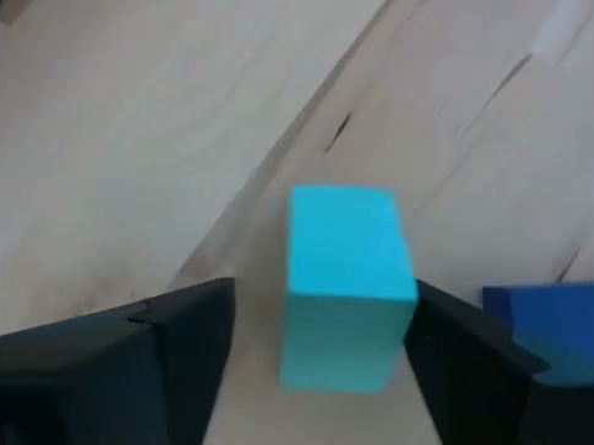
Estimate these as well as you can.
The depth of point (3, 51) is 5 in.
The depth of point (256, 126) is 5 in.
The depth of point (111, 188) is 5 in.
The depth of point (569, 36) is 5 in.
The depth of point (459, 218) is 5 in.
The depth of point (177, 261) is 5 in.
